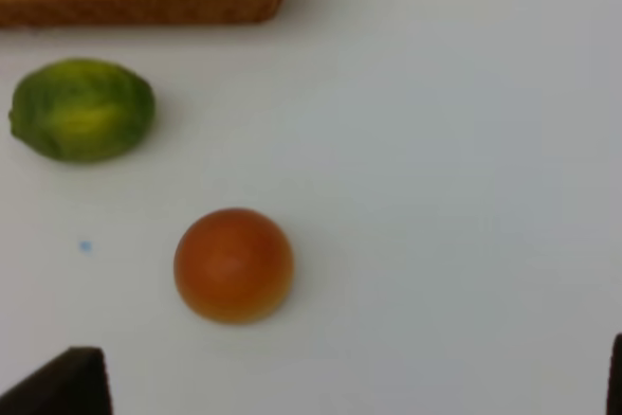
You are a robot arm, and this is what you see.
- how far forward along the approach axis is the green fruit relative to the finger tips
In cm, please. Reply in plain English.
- 26.8 centimetres forward.
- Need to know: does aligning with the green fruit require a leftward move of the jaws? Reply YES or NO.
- YES
